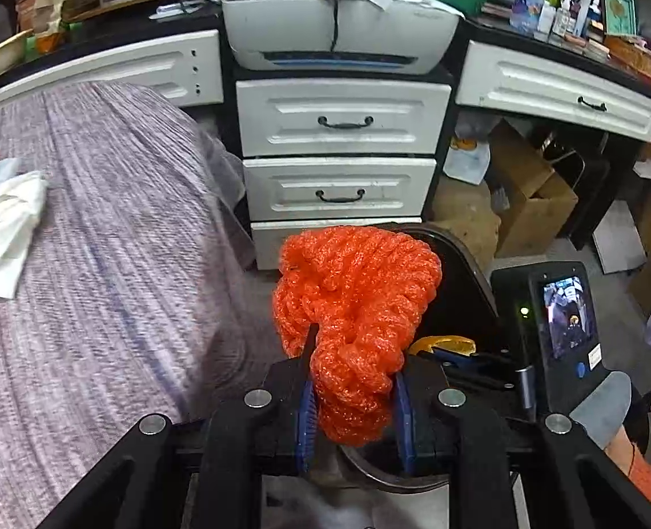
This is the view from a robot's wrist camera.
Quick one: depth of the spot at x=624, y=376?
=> 15.3 centimeters
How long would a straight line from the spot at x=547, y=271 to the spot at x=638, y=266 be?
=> 152.2 centimeters
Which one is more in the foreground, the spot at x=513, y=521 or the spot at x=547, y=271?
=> the spot at x=513, y=521
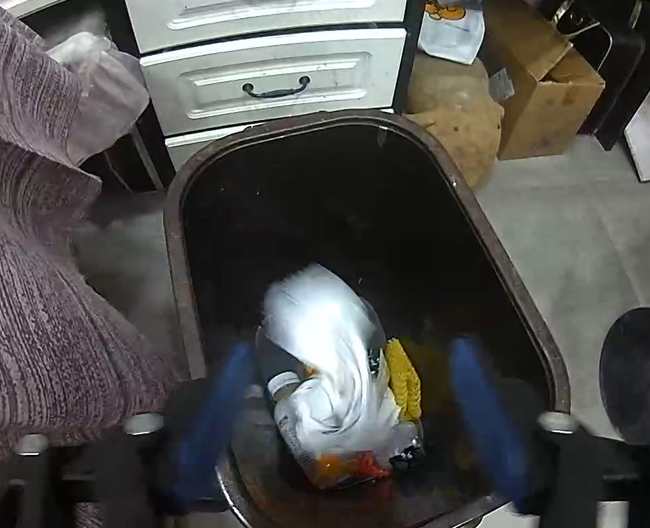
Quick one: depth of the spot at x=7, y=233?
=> 13.6 centimeters
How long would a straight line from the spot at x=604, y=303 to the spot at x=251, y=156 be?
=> 88.8 centimeters
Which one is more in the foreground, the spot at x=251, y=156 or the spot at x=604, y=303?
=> the spot at x=251, y=156
